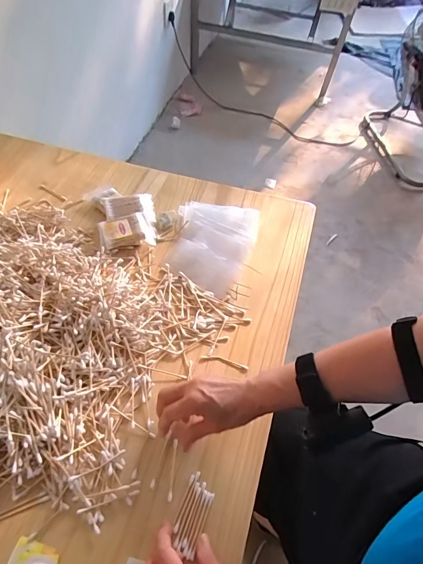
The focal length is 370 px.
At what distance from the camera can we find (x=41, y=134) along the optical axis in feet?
5.927

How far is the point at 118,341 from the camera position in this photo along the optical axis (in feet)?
1.664

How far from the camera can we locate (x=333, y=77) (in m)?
1.859

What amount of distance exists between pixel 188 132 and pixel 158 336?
1.427 meters

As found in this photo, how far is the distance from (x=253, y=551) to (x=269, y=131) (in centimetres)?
161.9

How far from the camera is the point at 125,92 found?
175.6 cm

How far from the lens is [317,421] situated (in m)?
0.387

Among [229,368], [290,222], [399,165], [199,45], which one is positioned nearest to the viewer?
[229,368]

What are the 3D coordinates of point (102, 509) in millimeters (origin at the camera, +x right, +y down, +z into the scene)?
(-127, 264, 400)

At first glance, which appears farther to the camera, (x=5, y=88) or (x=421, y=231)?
(x=5, y=88)

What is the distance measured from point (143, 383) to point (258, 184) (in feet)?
3.972

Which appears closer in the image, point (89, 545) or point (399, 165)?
point (89, 545)

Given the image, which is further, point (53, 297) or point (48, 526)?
point (53, 297)

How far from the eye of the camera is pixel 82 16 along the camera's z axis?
147.4 cm

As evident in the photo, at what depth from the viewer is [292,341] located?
111.6cm

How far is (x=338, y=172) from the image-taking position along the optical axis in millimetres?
1560

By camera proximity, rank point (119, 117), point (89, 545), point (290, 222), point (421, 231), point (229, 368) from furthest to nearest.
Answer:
point (119, 117) → point (421, 231) → point (290, 222) → point (229, 368) → point (89, 545)

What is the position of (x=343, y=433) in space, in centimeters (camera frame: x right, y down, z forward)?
(13.7, 15.8, 37.9)

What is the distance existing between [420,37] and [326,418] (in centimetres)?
140.6

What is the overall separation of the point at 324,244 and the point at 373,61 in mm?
1343

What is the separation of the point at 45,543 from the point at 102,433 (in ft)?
0.424

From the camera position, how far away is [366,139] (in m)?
1.676

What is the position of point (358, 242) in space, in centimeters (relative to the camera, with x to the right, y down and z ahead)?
(51.8, -13.7, 134.4)
